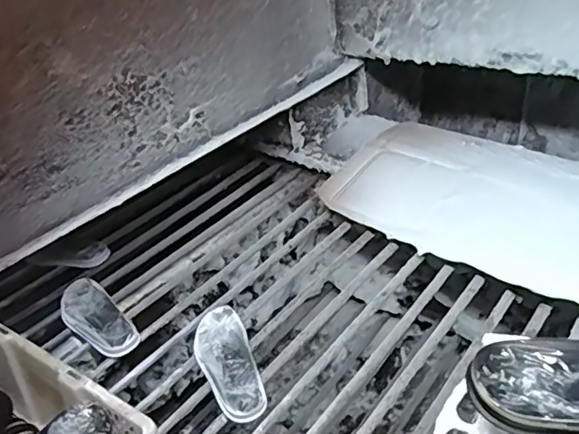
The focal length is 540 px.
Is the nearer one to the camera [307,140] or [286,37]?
[286,37]

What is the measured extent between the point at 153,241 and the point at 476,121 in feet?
3.88

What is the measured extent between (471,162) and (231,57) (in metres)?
0.62

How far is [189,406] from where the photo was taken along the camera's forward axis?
3.004ft

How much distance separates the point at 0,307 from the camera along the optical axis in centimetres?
116.5

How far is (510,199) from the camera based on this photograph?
3.853 ft

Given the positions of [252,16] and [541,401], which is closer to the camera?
[541,401]

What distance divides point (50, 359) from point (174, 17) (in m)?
0.68

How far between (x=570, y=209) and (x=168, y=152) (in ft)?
2.77

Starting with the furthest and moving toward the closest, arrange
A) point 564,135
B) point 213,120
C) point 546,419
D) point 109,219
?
point 564,135 → point 109,219 → point 213,120 → point 546,419

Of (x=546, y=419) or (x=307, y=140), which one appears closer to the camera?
(x=546, y=419)

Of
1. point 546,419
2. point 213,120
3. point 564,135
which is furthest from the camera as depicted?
point 564,135

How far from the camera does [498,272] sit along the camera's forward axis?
1058 mm

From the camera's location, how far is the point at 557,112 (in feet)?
5.48

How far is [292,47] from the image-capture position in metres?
1.36

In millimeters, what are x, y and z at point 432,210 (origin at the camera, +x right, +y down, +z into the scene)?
(315, -14, 1200)

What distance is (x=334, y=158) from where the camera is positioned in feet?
4.66

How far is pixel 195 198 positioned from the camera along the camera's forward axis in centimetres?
145.4

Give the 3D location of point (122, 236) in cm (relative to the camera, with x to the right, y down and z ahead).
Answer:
(-42.3, 4.8, 137.6)

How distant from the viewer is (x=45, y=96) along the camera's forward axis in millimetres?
924

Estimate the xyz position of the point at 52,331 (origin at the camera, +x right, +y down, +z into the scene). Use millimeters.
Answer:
(-483, 233, 1120)

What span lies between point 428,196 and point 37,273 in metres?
0.91

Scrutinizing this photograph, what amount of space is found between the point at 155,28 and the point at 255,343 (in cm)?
63.6
